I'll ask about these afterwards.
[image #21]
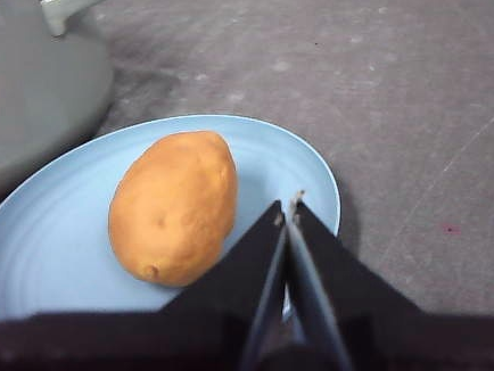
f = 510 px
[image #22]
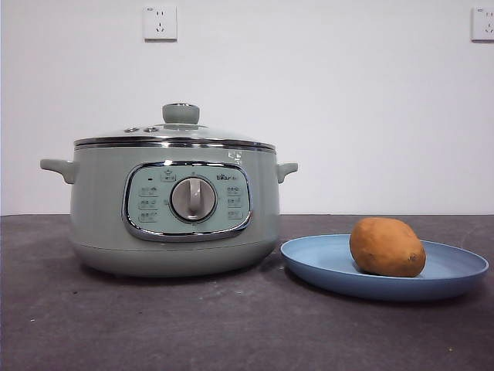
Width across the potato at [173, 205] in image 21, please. Roughly 2.5 inches
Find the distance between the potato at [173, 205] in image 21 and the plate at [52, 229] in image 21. Roughly 4.3 inches
